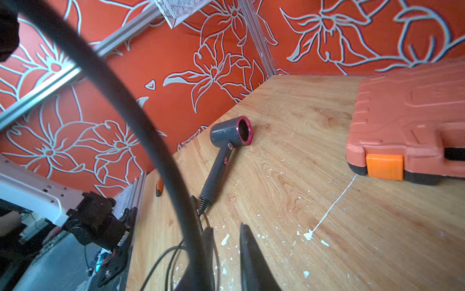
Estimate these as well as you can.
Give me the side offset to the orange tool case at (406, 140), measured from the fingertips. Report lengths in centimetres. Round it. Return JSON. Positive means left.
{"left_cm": -21}

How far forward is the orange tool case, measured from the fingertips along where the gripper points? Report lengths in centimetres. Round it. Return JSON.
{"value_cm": 12}

